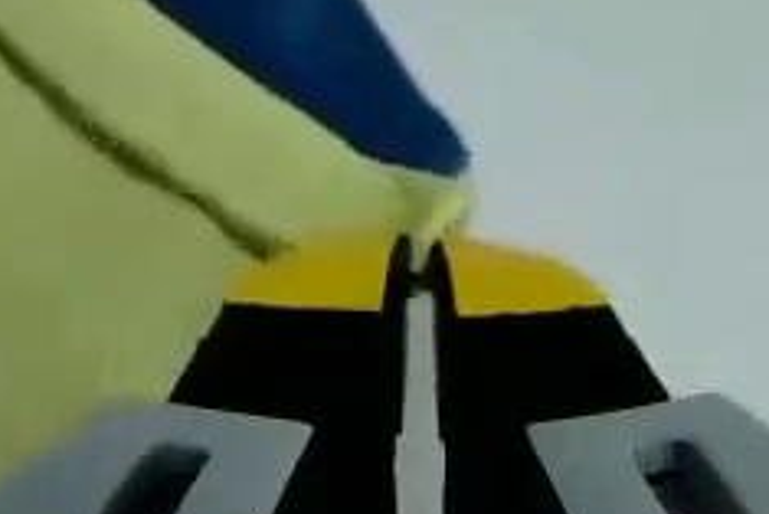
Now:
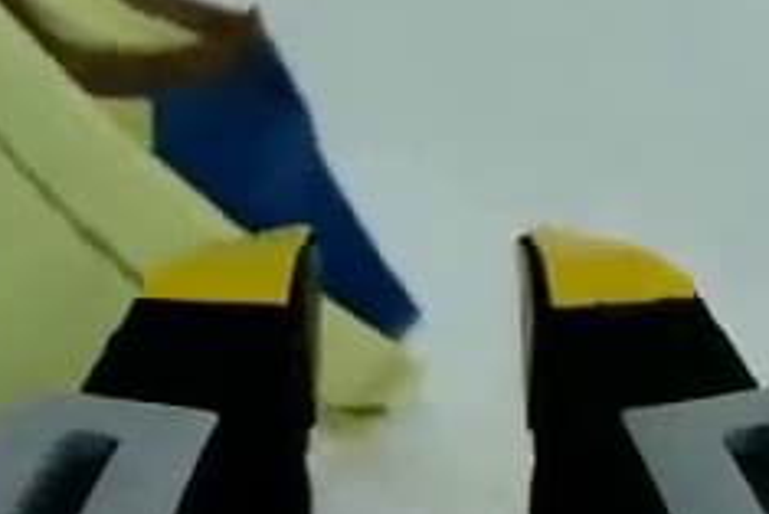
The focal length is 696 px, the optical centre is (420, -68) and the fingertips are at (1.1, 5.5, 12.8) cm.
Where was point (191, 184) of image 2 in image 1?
[195, 36]
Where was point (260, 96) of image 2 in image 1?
out of view
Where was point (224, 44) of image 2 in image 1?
out of view
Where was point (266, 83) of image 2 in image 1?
out of view
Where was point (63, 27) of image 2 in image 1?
out of view
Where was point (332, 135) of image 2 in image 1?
out of view
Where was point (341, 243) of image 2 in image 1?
[372, 76]
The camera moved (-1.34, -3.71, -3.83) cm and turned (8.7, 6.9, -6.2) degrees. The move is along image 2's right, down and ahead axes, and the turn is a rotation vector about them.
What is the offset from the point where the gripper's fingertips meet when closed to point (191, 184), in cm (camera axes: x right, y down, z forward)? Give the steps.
In image 1: (195, 36)
Lens distortion: too large to triangulate
Estimated depth: about 20.2 cm
Right of the camera: about -7.3 cm
Down from the camera: about 8.0 cm
From the fingertips = (right, down, depth) - fingertips = (-7.3, 8.0, 20.2) - (1.1, 5.5, 12.8) = (-8.4, 2.5, 7.4) cm
Is that point where the fingertips would close? no
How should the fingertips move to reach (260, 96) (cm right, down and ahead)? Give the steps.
In image 1: out of view, so can't triangulate
Estimated depth: about 22.6 cm
Right of the camera: about -5.4 cm
Down from the camera: about 5.5 cm
From the fingertips = (right, down, depth) - fingertips = (-5.4, 5.5, 22.6) - (1.1, 5.5, 12.8) = (-6.5, 0.0, 9.8) cm
Is that point where the fingertips would close? no
